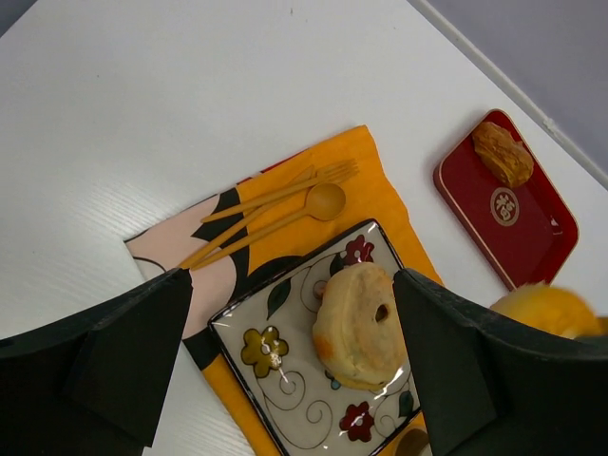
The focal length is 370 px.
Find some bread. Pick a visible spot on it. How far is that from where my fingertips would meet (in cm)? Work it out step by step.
Where the fingertips would meet: pixel (292, 273), depth ≈ 14.9 cm
Bread: pixel (505, 157), depth ≈ 48.9 cm
Forward = object depth − fingertip depth = 48.9 − 14.9 = 34.0 cm
Right of the fingertips ≈ 27.0 cm
Down from the fingertips ≈ -11.7 cm
Straight-line distance = √(forward² + right² + down²) = √(34.0² + 27.0² + (-11.7)²) = 45.0 cm
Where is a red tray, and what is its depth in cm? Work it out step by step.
Position in the image: (522, 227)
Edges: (462, 139), (556, 272)
Apparent size = √((556 − 462)² + (272 − 139)²) = 163 px
Physical size ≈ 23.1 cm
Distance from the camera = focal length × physical size / apparent size = 370 × 23.1 / 163 = 52.4 cm
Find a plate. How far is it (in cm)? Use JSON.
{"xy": [311, 415], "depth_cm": 36.5}
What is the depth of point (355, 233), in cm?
40.1
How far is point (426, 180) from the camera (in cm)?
46.8
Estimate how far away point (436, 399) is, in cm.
10.6
